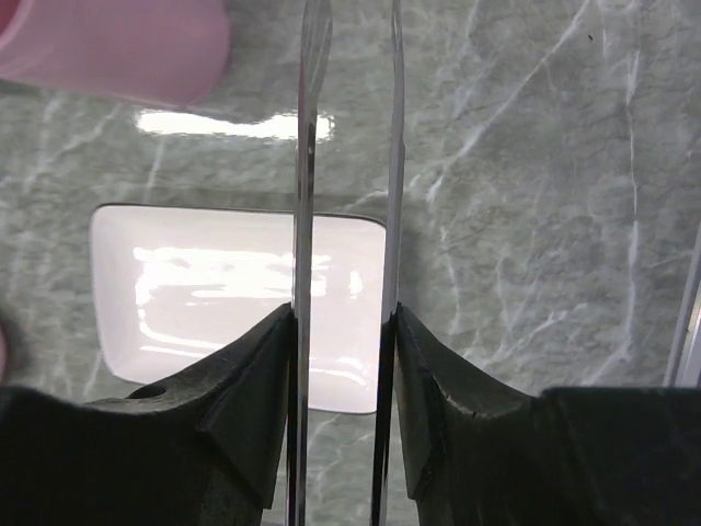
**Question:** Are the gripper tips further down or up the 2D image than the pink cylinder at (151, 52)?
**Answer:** down

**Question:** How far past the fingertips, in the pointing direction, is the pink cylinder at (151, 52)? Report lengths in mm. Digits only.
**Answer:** 171

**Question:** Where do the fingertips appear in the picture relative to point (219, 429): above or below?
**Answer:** above

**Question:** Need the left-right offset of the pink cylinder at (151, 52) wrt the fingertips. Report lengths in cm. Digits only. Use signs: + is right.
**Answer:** -11.7

